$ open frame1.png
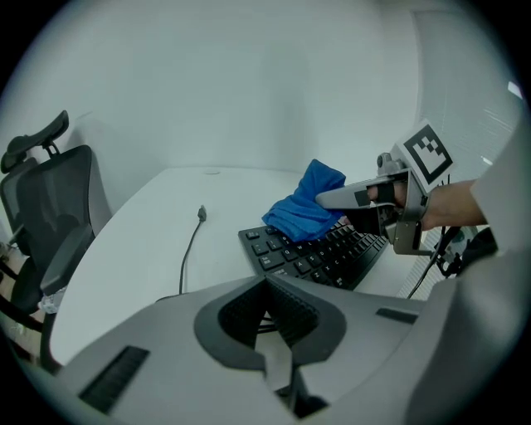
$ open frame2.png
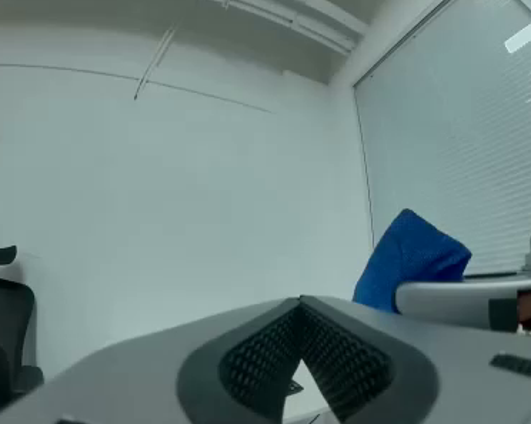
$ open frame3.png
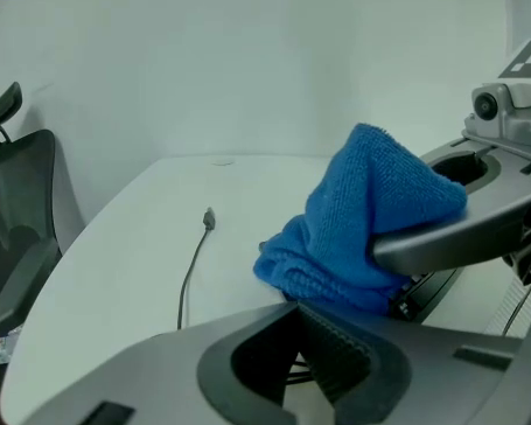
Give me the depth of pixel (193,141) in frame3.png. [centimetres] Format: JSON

{"estimate_cm": 50.0}

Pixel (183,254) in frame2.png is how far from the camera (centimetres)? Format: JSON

{"estimate_cm": 102.5}

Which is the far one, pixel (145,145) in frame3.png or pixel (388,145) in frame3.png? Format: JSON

{"estimate": "pixel (145,145) in frame3.png"}

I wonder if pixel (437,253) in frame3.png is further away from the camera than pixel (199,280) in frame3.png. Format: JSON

{"estimate": false}

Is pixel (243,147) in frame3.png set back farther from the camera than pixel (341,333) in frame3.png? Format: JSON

{"estimate": true}

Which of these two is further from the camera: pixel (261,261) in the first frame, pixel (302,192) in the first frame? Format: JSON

{"estimate": "pixel (302,192) in the first frame"}

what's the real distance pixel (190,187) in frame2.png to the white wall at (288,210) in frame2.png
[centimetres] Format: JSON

{"estimate_cm": 55.7}

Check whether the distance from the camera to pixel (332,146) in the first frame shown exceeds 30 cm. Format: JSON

{"estimate": true}

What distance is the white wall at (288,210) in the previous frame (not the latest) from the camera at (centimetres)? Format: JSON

{"estimate_cm": 125.4}

